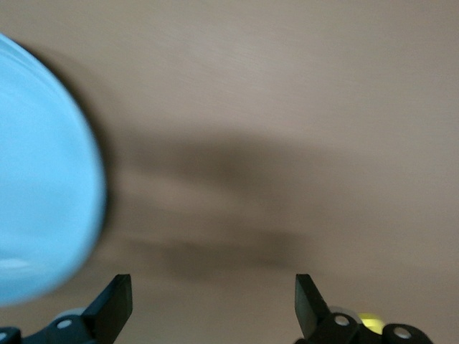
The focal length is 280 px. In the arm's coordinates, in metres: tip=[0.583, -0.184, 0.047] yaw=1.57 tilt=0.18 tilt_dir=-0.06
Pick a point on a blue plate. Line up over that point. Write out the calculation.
Blue plate: at (36, 201)
Where the gripper would land: (219, 236)
Offset right in the picture ≈ -0.134 m
Offset up in the picture ≈ 0.033 m
Picture right, in the arm's axes = (cos(yaw), sin(yaw)) = (cos(1.57), sin(1.57)) = (0.001, 1.000)
Picture up, in the arm's axes = (-sin(yaw), cos(yaw)) = (-1.000, 0.001)
Move = offset right × picture right + offset up × picture up = -0.134 × (0.001, 1.000) + 0.033 × (-1.000, 0.001) = (-0.033, -0.134) m
New position = tip + move = (0.583, -0.184) + (-0.033, -0.134) = (0.550, -0.318) m
Distance to move = √((-0.033)² + (-0.134)²) = 0.138 m
Already lined up (within 0.02 m)? 0.138 ≥ 0.02, so no
